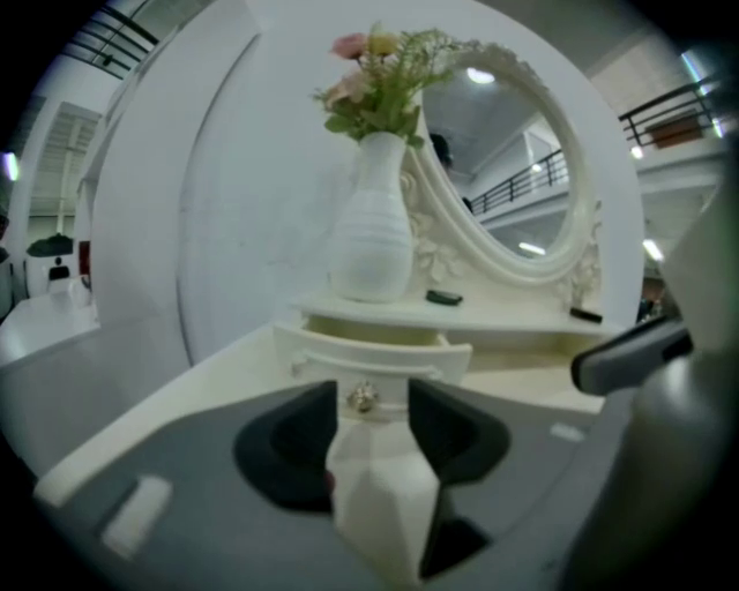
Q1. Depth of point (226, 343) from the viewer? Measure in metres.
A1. ~0.365m

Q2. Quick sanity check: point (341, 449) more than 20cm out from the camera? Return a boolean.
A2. false

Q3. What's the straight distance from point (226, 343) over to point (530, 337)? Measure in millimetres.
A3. ~685mm

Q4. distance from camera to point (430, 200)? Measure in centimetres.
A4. ~24.9cm

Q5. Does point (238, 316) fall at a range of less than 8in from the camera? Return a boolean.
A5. false

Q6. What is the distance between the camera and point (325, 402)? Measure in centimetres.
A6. ~7.6cm

